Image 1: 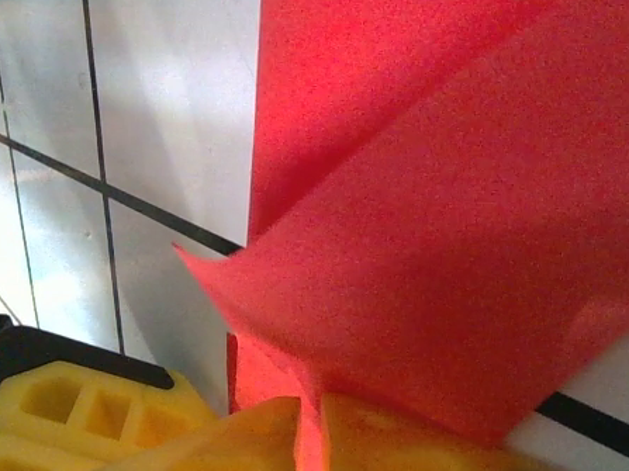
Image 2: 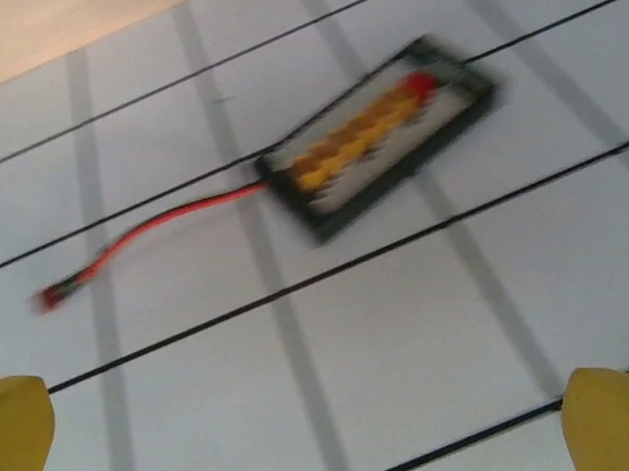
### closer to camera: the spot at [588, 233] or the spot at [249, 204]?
the spot at [588, 233]

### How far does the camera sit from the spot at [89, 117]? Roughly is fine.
391 millimetres

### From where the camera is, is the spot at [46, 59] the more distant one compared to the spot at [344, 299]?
yes

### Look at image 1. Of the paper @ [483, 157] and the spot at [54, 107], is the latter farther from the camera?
yes

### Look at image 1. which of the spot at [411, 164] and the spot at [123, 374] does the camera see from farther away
the spot at [123, 374]

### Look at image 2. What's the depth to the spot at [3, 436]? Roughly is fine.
81 millimetres

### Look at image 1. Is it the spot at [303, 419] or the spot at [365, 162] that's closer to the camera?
the spot at [365, 162]

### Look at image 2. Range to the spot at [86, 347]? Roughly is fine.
293 millimetres

